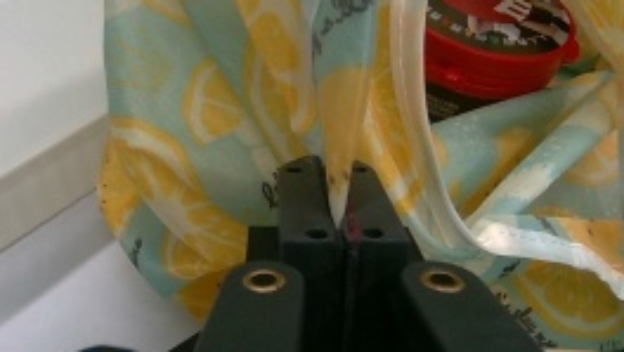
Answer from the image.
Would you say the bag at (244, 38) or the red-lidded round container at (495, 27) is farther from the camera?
the red-lidded round container
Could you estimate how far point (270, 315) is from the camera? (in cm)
6.5 centimetres
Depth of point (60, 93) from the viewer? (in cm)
21.3 centimetres
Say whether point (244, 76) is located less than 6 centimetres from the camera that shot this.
no
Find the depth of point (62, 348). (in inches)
5.9 inches
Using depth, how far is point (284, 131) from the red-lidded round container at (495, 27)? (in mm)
86 millimetres
